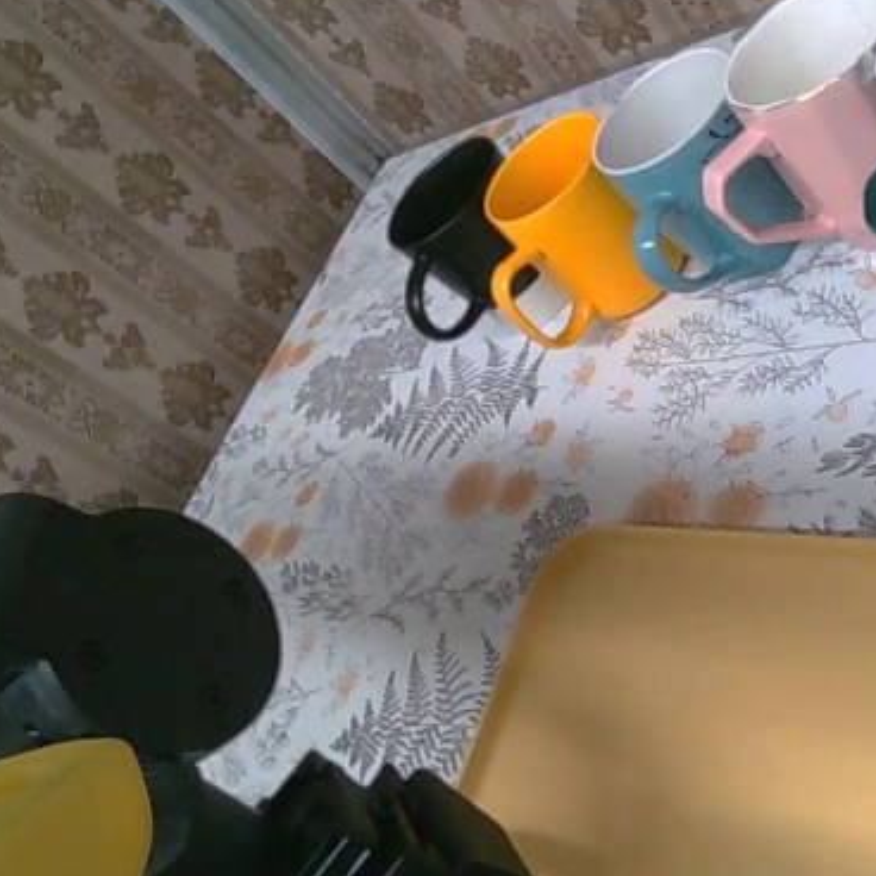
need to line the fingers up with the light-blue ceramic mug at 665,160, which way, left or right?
Right.
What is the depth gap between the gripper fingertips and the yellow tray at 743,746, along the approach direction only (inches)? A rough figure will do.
8 inches.
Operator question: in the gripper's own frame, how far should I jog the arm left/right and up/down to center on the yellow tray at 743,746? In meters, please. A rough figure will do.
Right: 0.07 meters / down: 0.19 meters.
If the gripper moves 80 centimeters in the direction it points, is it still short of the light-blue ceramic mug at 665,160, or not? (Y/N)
N.
